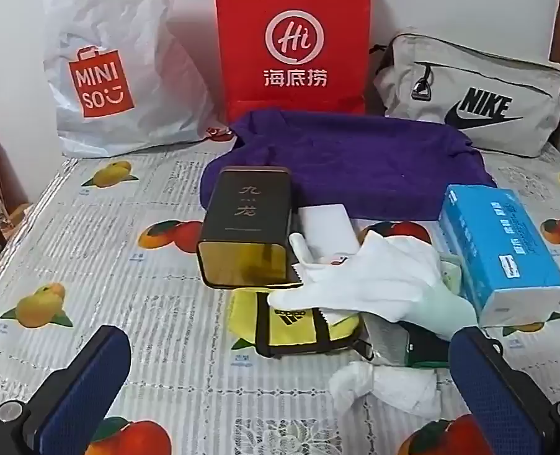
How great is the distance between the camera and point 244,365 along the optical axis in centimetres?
29.1

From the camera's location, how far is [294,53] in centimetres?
52.2

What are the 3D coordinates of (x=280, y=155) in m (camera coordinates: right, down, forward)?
(0.001, -0.102, 0.534)

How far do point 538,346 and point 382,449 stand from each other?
0.181 meters

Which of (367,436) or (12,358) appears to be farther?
(12,358)

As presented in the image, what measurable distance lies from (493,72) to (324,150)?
1.052ft

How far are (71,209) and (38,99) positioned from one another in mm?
375

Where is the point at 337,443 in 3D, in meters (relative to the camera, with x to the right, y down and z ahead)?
(0.040, 0.155, 0.240)

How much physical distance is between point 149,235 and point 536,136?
62.8cm

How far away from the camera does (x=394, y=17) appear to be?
0.602 m

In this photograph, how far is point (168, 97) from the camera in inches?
19.57

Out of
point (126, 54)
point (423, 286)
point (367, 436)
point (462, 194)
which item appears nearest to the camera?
point (367, 436)

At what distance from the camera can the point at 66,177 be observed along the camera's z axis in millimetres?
515

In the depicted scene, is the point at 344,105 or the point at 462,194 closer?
the point at 462,194

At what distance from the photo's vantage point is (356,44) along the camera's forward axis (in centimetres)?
51.0

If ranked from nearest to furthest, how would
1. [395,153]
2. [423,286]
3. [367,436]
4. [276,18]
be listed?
1. [367,436]
2. [423,286]
3. [276,18]
4. [395,153]

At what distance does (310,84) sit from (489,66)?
304 millimetres

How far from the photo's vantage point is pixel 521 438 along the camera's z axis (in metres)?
0.062

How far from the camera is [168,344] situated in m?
0.306

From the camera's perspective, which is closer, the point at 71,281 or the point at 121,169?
the point at 71,281

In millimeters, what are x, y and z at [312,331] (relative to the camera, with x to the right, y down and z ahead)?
(25, 84, 296)

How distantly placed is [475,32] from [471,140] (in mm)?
263

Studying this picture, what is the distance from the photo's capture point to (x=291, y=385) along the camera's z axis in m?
0.277
